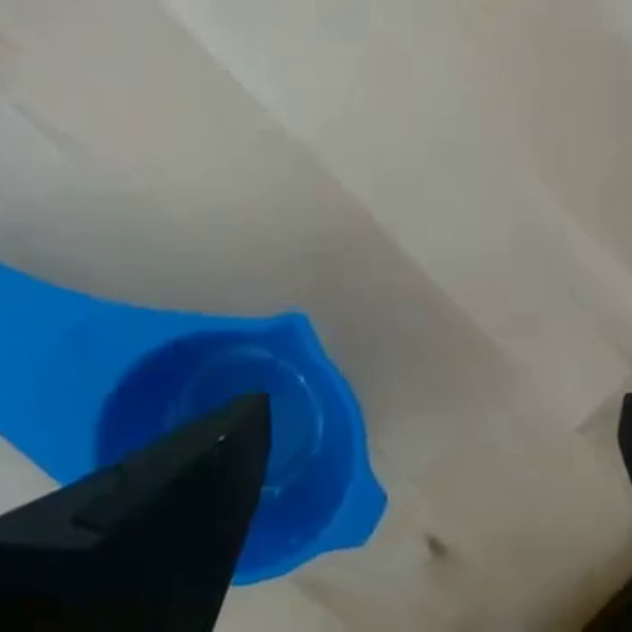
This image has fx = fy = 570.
Left or right of the gripper: the blue measuring cup located at (85, 371)?
Answer: left
Along the approach axis only, how far from the fingertips to the blue measuring cup located at (85, 371) (cm)? Just the number.
Answer: 2.0
